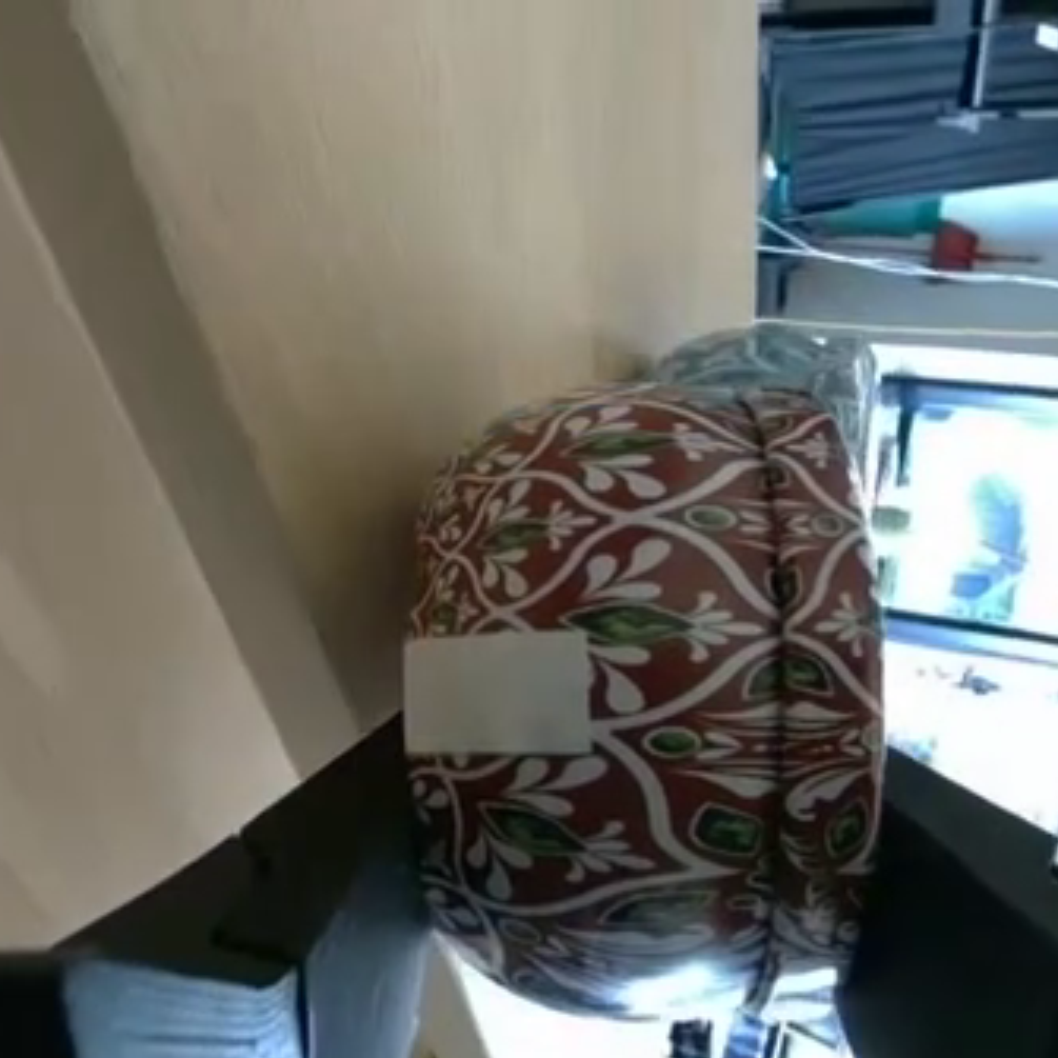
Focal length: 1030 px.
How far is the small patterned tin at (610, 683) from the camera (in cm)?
8.0
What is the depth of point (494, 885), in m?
0.08
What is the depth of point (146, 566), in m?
0.28
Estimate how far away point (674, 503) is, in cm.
8.2
